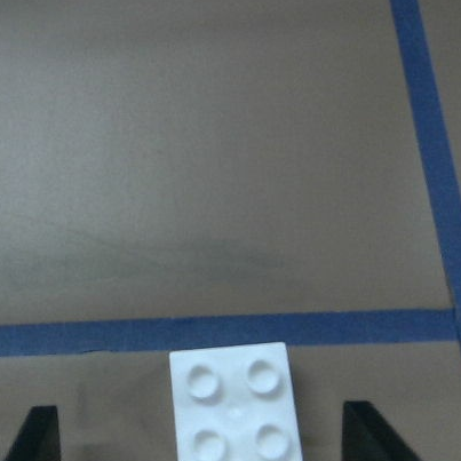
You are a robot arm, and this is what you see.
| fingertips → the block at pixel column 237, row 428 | 23 millimeters |
